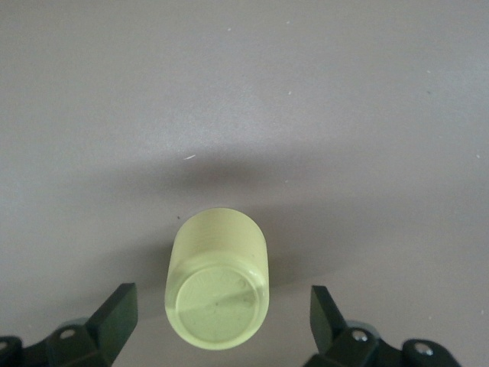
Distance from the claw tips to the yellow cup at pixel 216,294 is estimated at 0.01 m.
